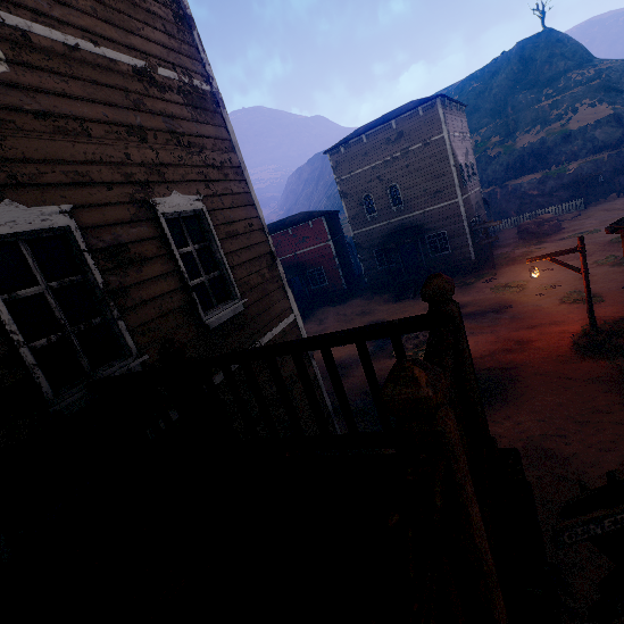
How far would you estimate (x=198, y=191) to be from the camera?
5155 mm

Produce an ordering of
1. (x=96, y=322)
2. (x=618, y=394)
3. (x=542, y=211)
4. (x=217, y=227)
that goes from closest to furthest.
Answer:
(x=96, y=322) → (x=217, y=227) → (x=618, y=394) → (x=542, y=211)

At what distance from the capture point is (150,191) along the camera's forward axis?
437 cm

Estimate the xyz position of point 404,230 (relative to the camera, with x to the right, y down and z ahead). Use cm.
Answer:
(637, -570, 2578)

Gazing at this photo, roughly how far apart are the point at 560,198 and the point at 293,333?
38.2 metres

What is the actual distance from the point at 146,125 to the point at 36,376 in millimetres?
3285

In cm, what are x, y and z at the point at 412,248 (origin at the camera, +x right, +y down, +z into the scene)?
(923, -591, 3433)

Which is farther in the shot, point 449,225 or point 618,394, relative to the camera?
point 449,225

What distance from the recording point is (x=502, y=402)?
1058 cm

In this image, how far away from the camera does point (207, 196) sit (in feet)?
17.5

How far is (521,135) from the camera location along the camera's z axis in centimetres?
4482

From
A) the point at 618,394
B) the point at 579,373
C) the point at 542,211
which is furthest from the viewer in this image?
the point at 542,211

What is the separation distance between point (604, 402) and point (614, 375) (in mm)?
1454

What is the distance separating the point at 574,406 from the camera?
9491mm

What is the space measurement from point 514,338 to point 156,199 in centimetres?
1397

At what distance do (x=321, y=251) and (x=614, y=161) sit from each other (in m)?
27.9

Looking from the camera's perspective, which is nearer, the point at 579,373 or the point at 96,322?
the point at 96,322

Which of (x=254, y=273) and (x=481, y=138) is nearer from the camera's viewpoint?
(x=254, y=273)

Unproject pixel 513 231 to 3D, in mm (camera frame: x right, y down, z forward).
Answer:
(18575, -7463, 34417)

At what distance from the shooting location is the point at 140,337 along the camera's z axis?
3807mm

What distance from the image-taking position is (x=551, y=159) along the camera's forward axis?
38620mm

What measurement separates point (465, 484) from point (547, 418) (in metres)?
10.4

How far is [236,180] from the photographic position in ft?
20.0
